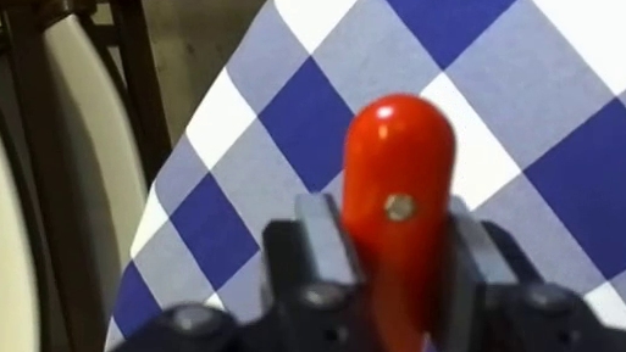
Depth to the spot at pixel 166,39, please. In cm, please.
about 149.0 cm
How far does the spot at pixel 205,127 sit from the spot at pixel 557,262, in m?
about 0.177 m
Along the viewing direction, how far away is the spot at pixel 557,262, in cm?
about 31.7 cm
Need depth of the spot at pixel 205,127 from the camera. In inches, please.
about 16.5 in
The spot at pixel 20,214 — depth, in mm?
about 859 mm
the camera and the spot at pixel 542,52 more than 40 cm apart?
no
